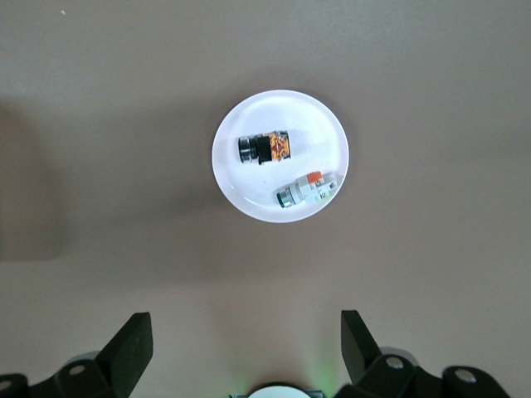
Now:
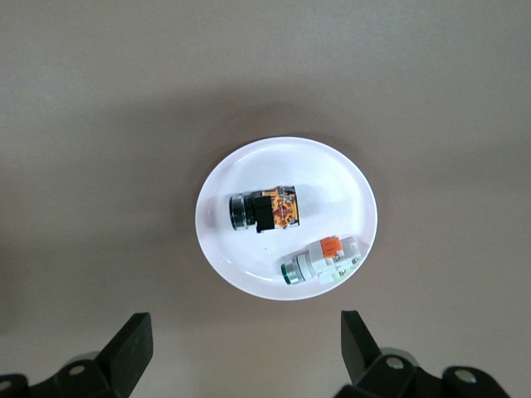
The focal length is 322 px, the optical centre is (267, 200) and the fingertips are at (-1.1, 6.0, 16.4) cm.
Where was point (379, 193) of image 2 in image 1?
[351, 138]
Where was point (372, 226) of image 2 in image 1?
[345, 162]
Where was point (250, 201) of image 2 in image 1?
[253, 141]
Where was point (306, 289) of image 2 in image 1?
[296, 212]
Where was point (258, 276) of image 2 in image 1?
[259, 205]
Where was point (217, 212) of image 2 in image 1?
[228, 151]
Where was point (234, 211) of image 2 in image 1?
[242, 147]
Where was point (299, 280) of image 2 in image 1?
[291, 203]
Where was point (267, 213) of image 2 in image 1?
[266, 148]
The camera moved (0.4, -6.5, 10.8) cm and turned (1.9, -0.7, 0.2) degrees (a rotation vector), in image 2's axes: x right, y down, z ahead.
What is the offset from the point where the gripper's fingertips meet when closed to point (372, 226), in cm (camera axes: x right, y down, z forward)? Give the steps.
In image 1: (345, 162)
Lens distortion: small
With the camera's turn undone = (345, 162) rotated by (-1.9, 0.7, -0.2) degrees = (349, 172)
Disparity in y = 172 - 226 = -54 px
Pixels from centre = 172 - 200 = -28 px
Depth = (focal length · move down - pixels from centre · move ahead) / disparity = (322 · (-6.5) - (-28) · 10.8) / (-54) = (-2093 - (-302.4)) / (-54) = -1790.6 / (-54) = 33.2 cm
Right of the camera = (x - centre x) · depth / focal length = (372 - 267) · 33.2 / 322 = 10.8 cm
Down from the camera = (y - centre y) · depth / focal length = (226 - 200) · 33.2 / 322 = 2.7 cm
From the fingertips = (right, down, depth) - fingertips = (10.8, 2.7, 33.2) - (-1.1, 6.0, 16.4) = (11.9, -3.3, 16.8) cm
Would closing now pinch that exact spot? no
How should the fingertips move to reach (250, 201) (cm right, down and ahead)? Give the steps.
In image 1: (253, 141)
Lens distortion: small
With the camera's turn undone = (253, 141) rotated by (-1.9, 0.7, -0.2) degrees = (257, 152)
Disparity in y = 152 - 201 = -49 px
Pixels from centre = 152 - 200 = -48 px
Depth = (focal length · move down - pixels from centre · move ahead) / disparity = (322 · (-6.5) - (-48) · 10.8) / (-49) = (-2093 - (-518.4)) / (-49) = -1574.6 / (-49) = 32.1 cm
Right of the camera = (x - centre x) · depth / focal length = (250 - 267) · 32.1 / 322 = -1.7 cm
Down from the camera = (y - centre y) · depth / focal length = (201 - 200) · 32.1 / 322 = 0.1 cm
From the fingertips = (right, down, depth) - fingertips = (-1.7, 0.1, 32.1) - (-1.1, 6.0, 16.4) = (-0.6, -5.9, 15.7) cm
Would closing now pinch that exact spot? no
